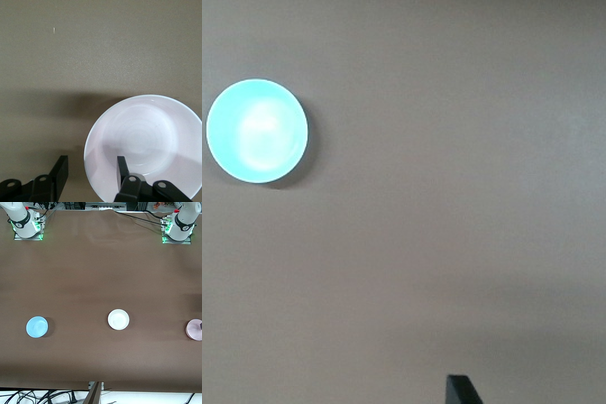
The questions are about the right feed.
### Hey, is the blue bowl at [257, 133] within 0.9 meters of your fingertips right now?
Yep.

